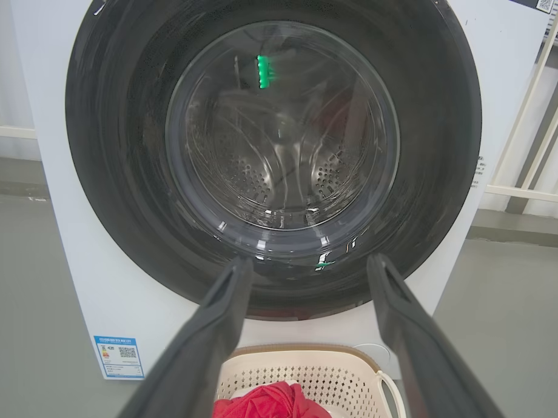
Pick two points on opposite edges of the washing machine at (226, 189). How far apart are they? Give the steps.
Real size ≈ 60.4 cm
Opposite edges: (50, 189), (483, 189)
Size in the image = 483 - 50 = 433 px
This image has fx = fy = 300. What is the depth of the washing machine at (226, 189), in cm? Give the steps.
Distance from the camera = focal length * real size / size in the image = 300 * 60.4 / 433 = 41.8 cm
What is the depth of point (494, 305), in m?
0.998
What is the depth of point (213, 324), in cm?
7.7
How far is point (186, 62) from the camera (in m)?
0.329
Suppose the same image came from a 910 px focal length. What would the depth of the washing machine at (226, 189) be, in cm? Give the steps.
Distance from the camera = focal length * real size / size in the image = 910 * 60.4 / 433 = 126.9 cm
